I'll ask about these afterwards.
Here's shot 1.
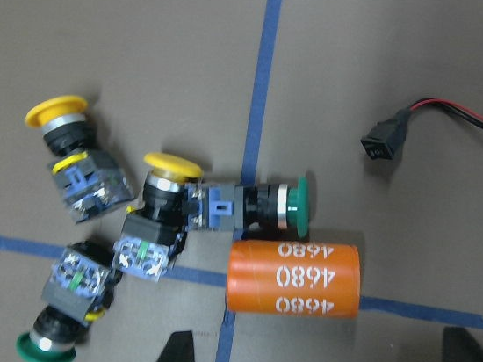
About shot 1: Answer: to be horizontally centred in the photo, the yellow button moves right.
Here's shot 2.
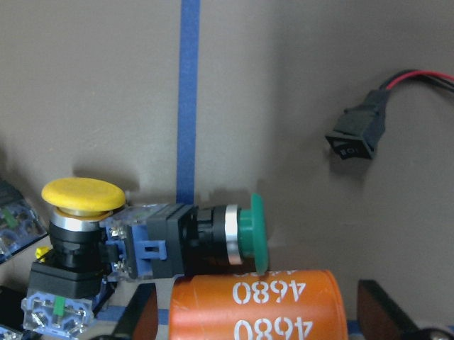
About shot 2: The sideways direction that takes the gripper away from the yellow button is right.
